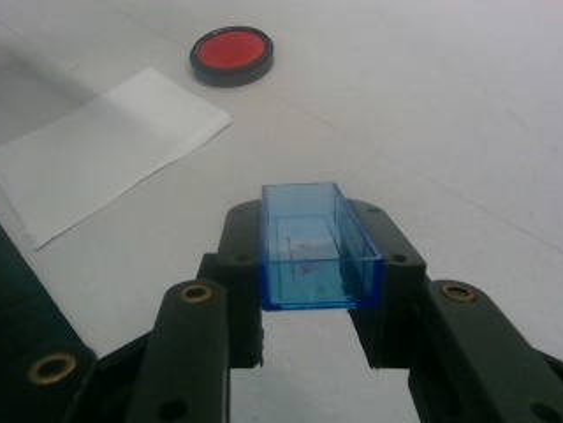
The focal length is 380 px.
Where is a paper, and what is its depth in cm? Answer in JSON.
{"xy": [73, 163], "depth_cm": 26.8}
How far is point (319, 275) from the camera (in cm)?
7.8
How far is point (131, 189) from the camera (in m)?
0.25
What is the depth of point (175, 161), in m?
0.26
